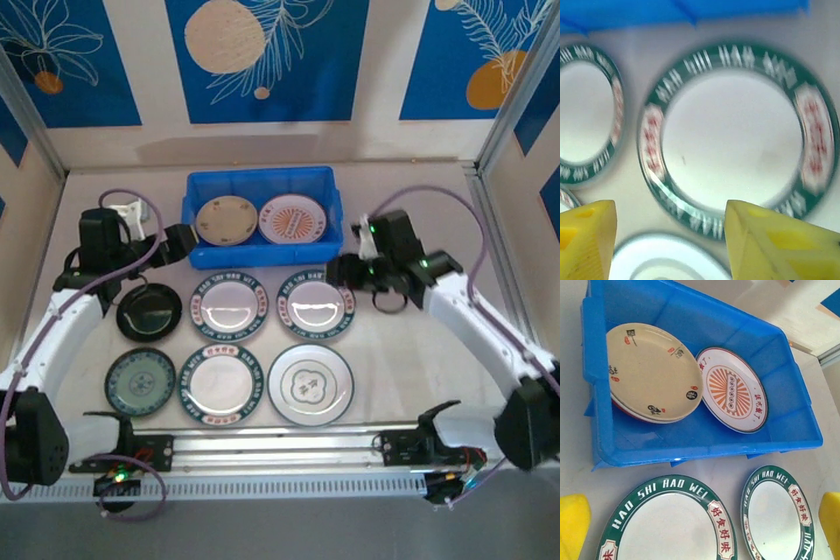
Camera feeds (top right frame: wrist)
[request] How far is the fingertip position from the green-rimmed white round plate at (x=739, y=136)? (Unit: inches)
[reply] approx 6.3 in
